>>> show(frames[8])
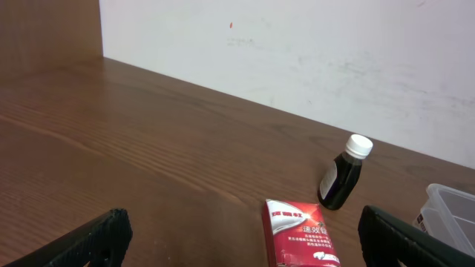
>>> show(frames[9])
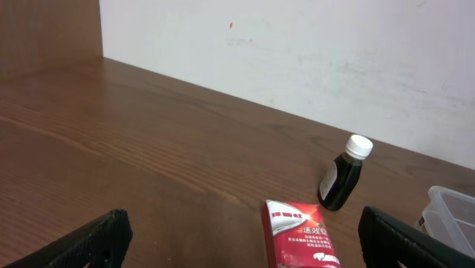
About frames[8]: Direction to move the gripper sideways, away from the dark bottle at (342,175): left.
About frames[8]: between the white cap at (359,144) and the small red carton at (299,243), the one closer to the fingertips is the small red carton.
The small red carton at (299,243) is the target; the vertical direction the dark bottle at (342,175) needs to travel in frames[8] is down.
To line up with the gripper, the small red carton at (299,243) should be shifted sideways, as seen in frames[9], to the left.
